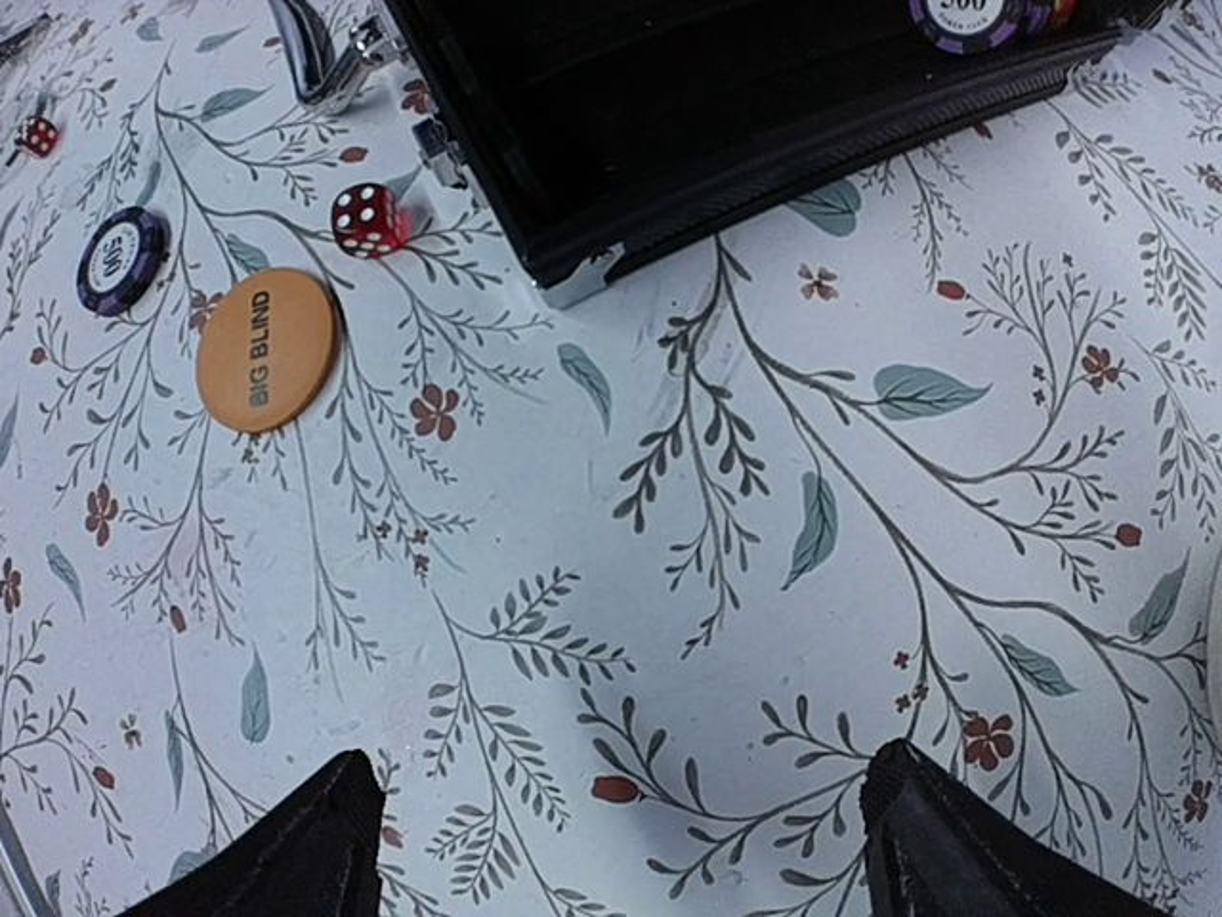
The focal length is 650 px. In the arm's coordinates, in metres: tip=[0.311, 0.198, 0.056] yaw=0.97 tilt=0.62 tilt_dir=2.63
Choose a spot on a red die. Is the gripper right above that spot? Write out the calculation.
Red die: pixel (367, 216)
Where the gripper would land: (636, 718)
Offset right in the picture ≈ -0.066 m
Offset up in the picture ≈ 0.125 m
Picture right, in the arm's axes = (cos(yaw), sin(yaw)) = (cos(0.97), sin(0.97)) = (0.565, 0.825)
Picture up, in the arm's axes = (-sin(yaw), cos(yaw)) = (-0.825, 0.565)
Move = offset right * picture right + offset up * picture up = -0.066 * (0.565, 0.825) + 0.125 * (-0.825, 0.565) = (-0.140, 0.016) m
New position = tip + move = (0.311, 0.198) + (-0.140, 0.016) = (0.171, 0.214) m
Distance to move = sqrt((-0.140)^2 + 0.016^2) = 0.141 m
Lined up (within 0.02 m)? 0.141 >= 0.02, so no
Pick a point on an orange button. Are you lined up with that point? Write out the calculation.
Orange button: pixel (264, 350)
Where the gripper would land: (636, 718)
Offset right in the picture ≈ -0.101 m
Offset up in the picture ≈ 0.094 m
Picture right, in the arm's axes = (cos(yaw), sin(yaw)) = (cos(0.97), sin(0.97)) = (0.565, 0.825)
Picture up, in the arm's axes = (-sin(yaw), cos(yaw)) = (-0.825, 0.565)
Move = offset right * picture right + offset up * picture up = -0.101 * (0.565, 0.825) + 0.094 * (-0.825, 0.565) = (-0.135, -0.030) m
New position = tip + move = (0.311, 0.198) + (-0.135, -0.030) = (0.176, 0.168) m
Distance to move = sqrt((-0.135)^2 + (-0.030)^2) = 0.138 m
Lined up (within 0.02 m)? 0.138 >= 0.02, so no
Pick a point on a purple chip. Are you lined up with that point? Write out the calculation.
Purple chip: pixel (123, 258)
Where the gripper would land: (636, 718)
Offset right in the picture ≈ -0.169 m
Offset up in the picture ≈ 0.134 m
Picture right, in the arm's axes = (cos(yaw), sin(yaw)) = (cos(0.97), sin(0.97)) = (0.565, 0.825)
Picture up, in the arm's axes = (-sin(yaw), cos(yaw)) = (-0.825, 0.565)
Move = offset right * picture right + offset up * picture up = -0.169 * (0.565, 0.825) + 0.134 * (-0.825, 0.565) = (-0.206, -0.064) m
New position = tip + move = (0.311, 0.198) + (-0.206, -0.064) = (0.105, 0.134) m
Distance to move = sqrt((-0.206)^2 + (-0.064)^2) = 0.216 m
Lined up (within 0.02 m)? 0.216 >= 0.02, so no
